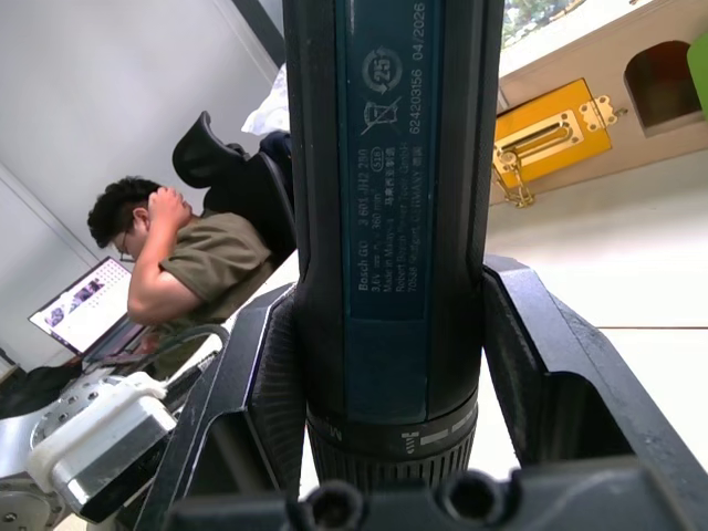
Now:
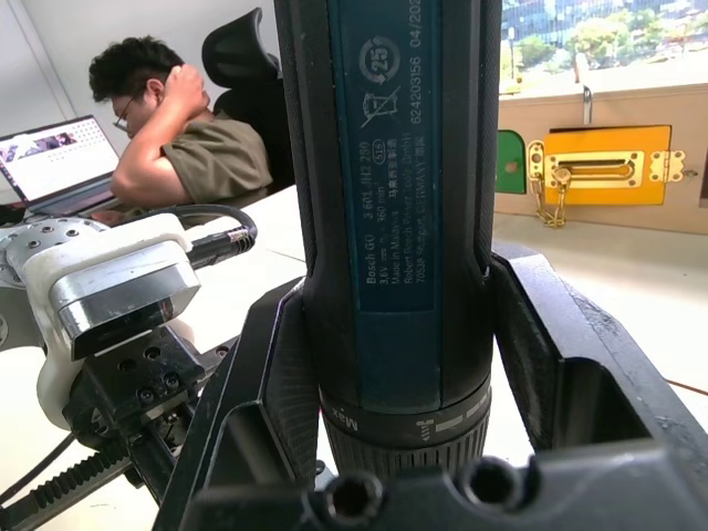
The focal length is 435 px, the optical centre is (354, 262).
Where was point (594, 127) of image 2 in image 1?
[516, 106]
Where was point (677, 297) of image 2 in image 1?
[652, 234]
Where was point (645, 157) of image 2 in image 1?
[575, 113]
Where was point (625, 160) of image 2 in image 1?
[559, 123]
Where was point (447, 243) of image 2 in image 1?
on the gripper
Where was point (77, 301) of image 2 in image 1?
[73, 479]
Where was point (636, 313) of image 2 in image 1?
[617, 266]
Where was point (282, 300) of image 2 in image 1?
on the gripper
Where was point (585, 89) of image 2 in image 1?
hidden
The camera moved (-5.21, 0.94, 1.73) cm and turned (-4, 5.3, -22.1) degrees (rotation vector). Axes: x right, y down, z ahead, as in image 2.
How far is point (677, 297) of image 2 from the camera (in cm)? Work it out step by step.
In image 1: (652, 234)
Lens distortion: small
Corrected for the turn = (652, 234) rotated by (4, -5.3, 22.1) degrees = (592, 307)
Parallax in x = 592 - 677 = -85 px
Pixels from centre = 592 - 354 = 238 px
Depth = (focal length * move right - pixels from centre * move ahead) / parallax = (435 * (-5.21) - 238 * 1.73) / (-85) = (-2266.35 - 411.74) / (-85) = -2678.09 / (-85) = 31.5 cm
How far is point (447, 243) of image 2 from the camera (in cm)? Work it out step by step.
In image 1: it moves with the camera, so can't triangulate
Estimated depth ≈ 7.0 cm
